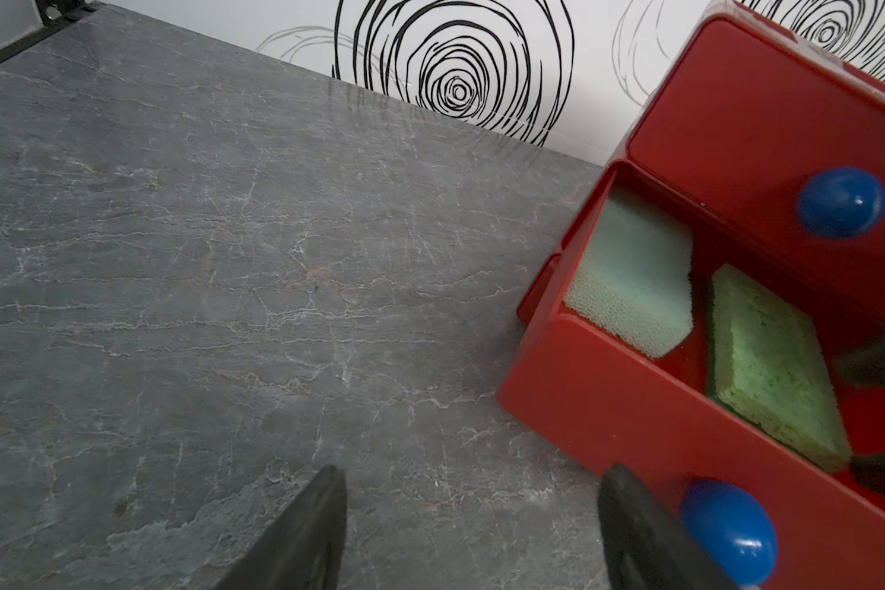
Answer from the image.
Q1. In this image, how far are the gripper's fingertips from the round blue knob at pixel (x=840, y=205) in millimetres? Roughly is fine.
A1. about 193 millimeters

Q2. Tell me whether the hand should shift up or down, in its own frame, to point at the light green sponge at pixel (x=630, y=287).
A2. down

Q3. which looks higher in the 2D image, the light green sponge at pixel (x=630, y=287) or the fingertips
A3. the light green sponge at pixel (x=630, y=287)

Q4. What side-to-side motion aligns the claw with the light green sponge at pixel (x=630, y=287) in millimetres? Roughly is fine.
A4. 90 millimeters to the right

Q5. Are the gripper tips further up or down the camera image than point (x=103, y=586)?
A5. up

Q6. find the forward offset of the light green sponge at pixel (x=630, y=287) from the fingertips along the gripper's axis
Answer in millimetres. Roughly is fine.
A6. about 131 millimeters

